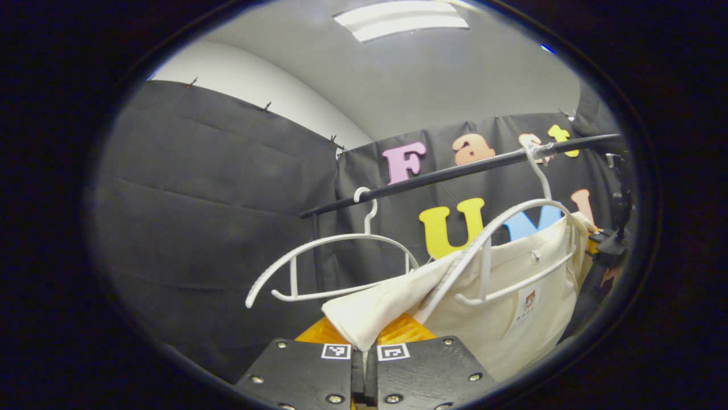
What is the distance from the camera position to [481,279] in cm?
12.5

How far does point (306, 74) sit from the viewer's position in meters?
1.669

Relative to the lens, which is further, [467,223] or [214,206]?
[467,223]

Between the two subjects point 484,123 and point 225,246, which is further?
point 484,123

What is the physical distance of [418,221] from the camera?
905 mm

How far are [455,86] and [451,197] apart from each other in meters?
1.989

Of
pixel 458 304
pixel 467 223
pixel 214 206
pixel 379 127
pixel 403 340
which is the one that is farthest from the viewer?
pixel 379 127

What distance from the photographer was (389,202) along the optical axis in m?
1.027

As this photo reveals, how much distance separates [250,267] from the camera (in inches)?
24.30

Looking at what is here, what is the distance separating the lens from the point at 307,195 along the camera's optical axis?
101.7 cm

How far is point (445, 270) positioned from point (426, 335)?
59mm

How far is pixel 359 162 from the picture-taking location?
4.166 ft

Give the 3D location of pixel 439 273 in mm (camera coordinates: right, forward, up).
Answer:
(56, 117, -53)

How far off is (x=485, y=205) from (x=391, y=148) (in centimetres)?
75.7

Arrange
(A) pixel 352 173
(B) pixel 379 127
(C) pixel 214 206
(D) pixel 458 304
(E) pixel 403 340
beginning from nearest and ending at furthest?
(E) pixel 403 340
(D) pixel 458 304
(C) pixel 214 206
(A) pixel 352 173
(B) pixel 379 127

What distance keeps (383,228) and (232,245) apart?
0.754 metres

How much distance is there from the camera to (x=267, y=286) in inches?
25.63

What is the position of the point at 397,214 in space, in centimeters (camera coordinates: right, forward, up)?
(18.9, 97.4, -4.0)

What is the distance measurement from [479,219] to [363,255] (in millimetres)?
614

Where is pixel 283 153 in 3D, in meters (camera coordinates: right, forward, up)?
(-0.469, 0.957, 0.367)

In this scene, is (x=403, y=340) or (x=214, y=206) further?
(x=214, y=206)

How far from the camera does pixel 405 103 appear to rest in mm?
2083

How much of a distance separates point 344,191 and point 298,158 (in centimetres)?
39.1
